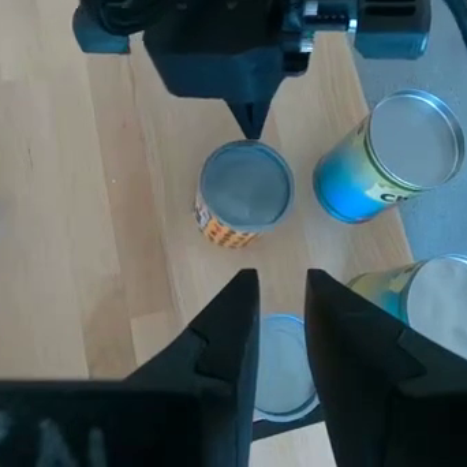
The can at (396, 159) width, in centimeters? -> 5.9 cm or so.
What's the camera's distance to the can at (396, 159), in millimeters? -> 276 mm or so.
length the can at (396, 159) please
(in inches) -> It's about 4.5 in long.
